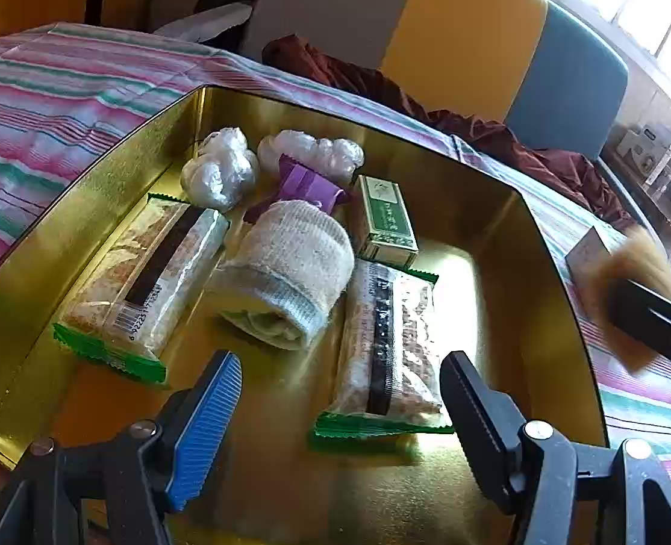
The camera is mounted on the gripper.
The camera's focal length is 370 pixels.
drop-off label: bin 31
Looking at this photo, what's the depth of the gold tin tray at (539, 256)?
23.0 cm.
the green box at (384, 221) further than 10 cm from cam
Yes.
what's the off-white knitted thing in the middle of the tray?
It looks like a rolled-up sock.
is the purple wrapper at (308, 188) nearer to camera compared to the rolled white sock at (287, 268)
No.
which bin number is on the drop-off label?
The label says bin 31.
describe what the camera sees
A gripper with a blue pad on one finger is over a shiny gold tray holding packaged snacks, a rolled sock, a small green and white box, a purple wrapper and bundles of crumpled clear plastic.
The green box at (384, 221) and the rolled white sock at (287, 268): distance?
9.2 cm.
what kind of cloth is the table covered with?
It's covered with a multicoloured striped cloth.
